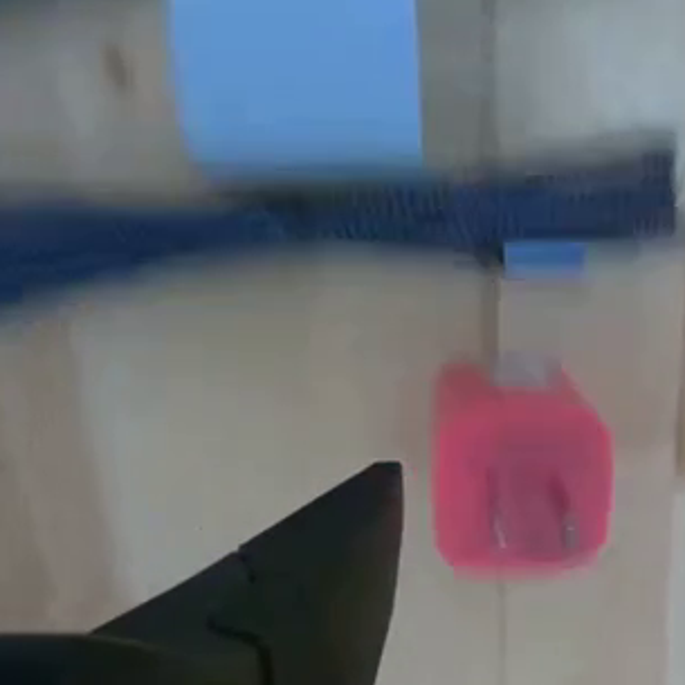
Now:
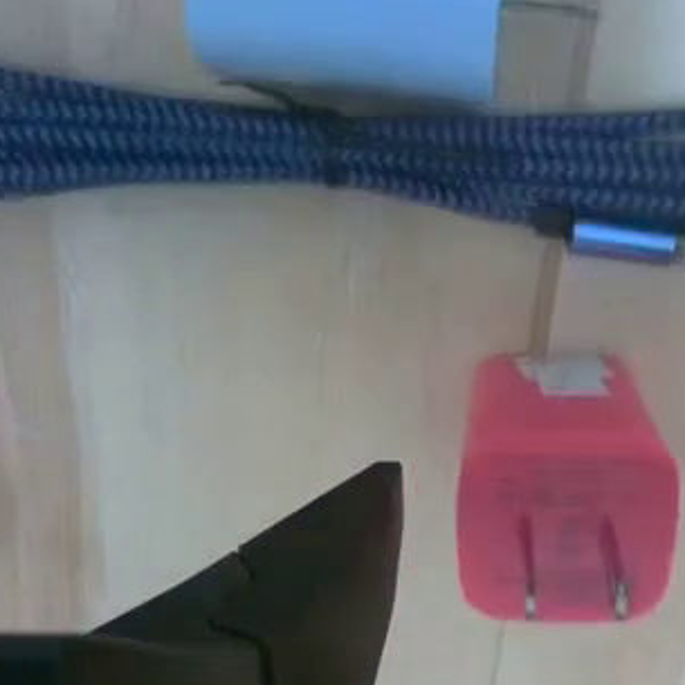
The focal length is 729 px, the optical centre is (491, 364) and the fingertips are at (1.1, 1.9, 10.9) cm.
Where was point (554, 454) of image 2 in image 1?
[509, 430]
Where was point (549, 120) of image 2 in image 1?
[470, 180]
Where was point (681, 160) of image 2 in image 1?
[576, 189]
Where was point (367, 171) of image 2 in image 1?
[333, 237]
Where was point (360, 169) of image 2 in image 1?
[328, 236]
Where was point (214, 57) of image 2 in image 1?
[206, 162]
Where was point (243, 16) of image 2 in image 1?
[229, 132]
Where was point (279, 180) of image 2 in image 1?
[261, 255]
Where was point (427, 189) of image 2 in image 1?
[383, 243]
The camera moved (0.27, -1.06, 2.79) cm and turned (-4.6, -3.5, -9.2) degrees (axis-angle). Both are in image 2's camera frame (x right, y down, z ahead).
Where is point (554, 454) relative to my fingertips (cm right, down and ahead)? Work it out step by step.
Match in image 1: (509, 430)
Lens distortion: small
With the camera's turn undone = (509, 430) rotated by (4.6, 3.5, 9.2) degrees = (547, 377)
Parallax in y = 377 - 454 = -77 px
Pixels from centre = 377 - 364 = 13 px
Depth = (focal length · move down - pixels from centre · move ahead) / parallax = (729 · (-1.06) - 13 · 2.79) / (-77) = (-772.74 - 36.27) / (-77) = -809.01 / (-77) = 10.5 cm
Right of the camera = (x - centre x) · depth / focal length = (554 - 491) · 10.5 / 729 = 0.9 cm
Down from the camera = (y - centre y) · depth / focal length = (454 - 364) · 10.5 / 729 = 1.3 cm
From the fingertips = (right, down, depth) - fingertips = (0.9, 1.3, 10.5) - (1.1, 1.9, 10.9) = (-0.2, -0.6, -0.4) cm
Would closing now pinch that exact spot? yes
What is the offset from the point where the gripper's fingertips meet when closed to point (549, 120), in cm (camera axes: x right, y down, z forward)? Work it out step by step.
Match in image 1: (470, 180)
Lens distortion: small
With the camera's turn undone = (470, 180) rotated by (4.6, 3.5, 9.2) degrees = (550, 119)
Parallax in x = 550 - 549 = 1 px, too small to triangulate
Depth by eye ≈ 11.1 cm
Right of the camera = (x - centre x) · depth / focal length = (549 - 491) · 11.1 / 729 = 0.9 cm
Down from the camera = (y - centre y) · depth / focal length = (120 - 364) · 11.1 / 729 = -3.7 cm
From the fingertips = (right, down, depth) - fingertips = (0.9, -3.7, 11.1) - (1.1, 1.9, 10.9) = (-0.2, -5.6, 0.2) cm
Would closing now pinch that exact spot? no
